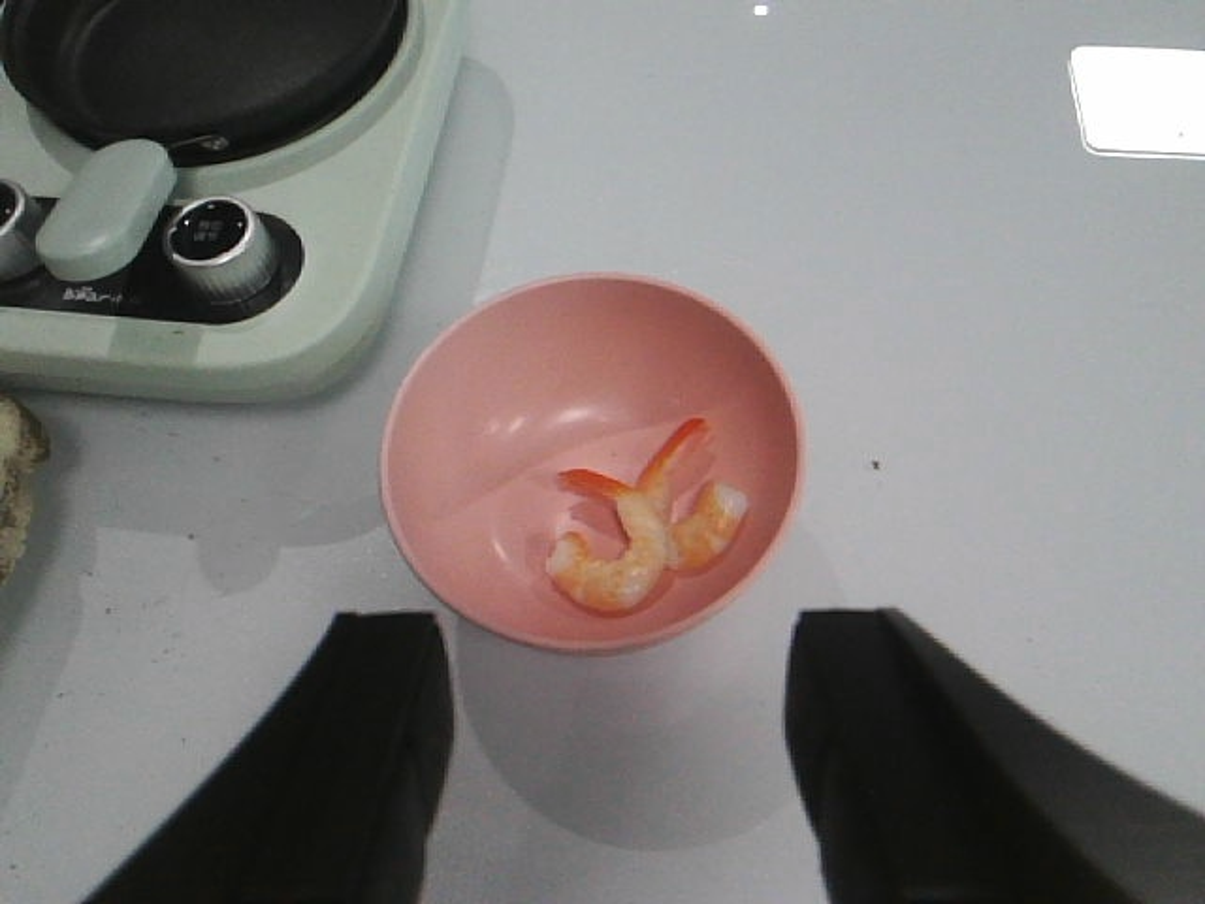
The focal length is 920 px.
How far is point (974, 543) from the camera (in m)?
0.334
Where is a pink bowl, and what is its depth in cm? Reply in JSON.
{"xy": [575, 371], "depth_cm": 34.5}
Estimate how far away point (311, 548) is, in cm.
34.6
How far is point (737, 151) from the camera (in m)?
0.434
